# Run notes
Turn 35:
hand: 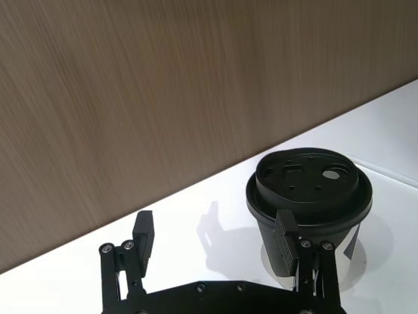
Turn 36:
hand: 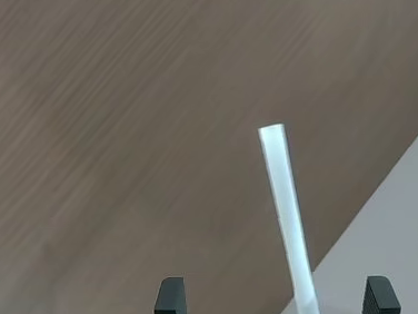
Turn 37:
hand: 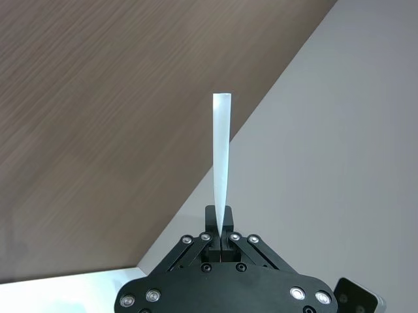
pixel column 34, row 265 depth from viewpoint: 39 cm
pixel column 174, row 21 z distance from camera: 33 cm
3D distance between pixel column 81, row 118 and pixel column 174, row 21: 17 cm
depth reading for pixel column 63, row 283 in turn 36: 39 cm
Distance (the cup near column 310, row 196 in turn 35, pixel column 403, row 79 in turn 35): 51 cm
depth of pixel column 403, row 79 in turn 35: 57 cm
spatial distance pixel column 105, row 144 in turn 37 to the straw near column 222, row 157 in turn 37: 26 cm
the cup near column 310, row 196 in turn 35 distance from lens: 19 cm
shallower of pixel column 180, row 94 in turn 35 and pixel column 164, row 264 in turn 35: pixel column 164, row 264 in turn 35
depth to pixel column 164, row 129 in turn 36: 38 cm
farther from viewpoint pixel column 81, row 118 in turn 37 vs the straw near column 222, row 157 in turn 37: pixel column 81, row 118 in turn 37
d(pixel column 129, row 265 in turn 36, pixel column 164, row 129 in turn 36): 15 cm
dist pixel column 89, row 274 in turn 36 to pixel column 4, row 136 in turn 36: 16 cm
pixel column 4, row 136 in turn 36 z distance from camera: 30 cm
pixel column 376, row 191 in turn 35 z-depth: 34 cm
